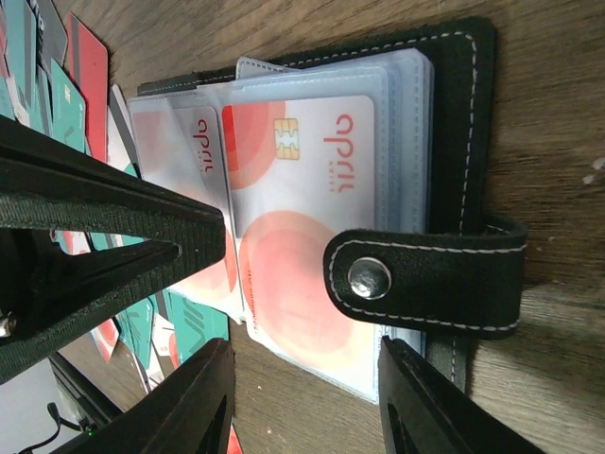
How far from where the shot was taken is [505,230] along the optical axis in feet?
0.259

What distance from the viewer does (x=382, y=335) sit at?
0.099 meters

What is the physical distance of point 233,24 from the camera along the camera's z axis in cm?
12.5

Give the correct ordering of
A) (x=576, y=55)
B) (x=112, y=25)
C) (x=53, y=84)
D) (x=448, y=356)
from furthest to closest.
(x=53, y=84) → (x=112, y=25) → (x=448, y=356) → (x=576, y=55)

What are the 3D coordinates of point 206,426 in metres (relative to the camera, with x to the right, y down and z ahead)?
(-0.020, 0.042, 0.078)

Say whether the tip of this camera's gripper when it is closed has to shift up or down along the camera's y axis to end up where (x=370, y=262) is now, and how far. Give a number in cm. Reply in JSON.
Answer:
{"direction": "up", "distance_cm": 2.7}

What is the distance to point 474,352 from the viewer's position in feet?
0.321

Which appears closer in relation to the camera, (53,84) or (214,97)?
(214,97)

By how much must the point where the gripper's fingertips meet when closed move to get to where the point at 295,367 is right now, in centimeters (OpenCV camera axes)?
(-0.4, 2.5, 6.0)

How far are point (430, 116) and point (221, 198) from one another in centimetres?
8.1

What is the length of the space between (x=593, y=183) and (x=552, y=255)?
0.017 m

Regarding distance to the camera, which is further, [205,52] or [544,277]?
[205,52]

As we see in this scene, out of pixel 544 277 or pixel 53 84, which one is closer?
pixel 544 277

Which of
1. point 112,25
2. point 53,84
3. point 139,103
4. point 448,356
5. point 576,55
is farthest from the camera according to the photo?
point 53,84

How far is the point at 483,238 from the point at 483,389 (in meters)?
0.055

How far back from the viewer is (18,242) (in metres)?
0.113

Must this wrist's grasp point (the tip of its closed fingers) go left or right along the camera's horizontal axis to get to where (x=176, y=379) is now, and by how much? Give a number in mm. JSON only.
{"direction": "left", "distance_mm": 25}

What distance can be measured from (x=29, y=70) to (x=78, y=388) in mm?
433

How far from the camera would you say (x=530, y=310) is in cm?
8.5

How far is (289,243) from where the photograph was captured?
11.3cm

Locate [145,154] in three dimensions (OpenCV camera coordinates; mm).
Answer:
(-70, -33, 166)

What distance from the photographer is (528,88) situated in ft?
0.242

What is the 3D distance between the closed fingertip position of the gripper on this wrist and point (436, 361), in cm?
3.7

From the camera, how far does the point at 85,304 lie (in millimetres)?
110

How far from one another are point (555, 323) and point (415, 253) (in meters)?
0.039

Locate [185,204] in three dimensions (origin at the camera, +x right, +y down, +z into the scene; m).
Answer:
(-0.037, -0.007, 0.118)

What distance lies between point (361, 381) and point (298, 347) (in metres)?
0.025
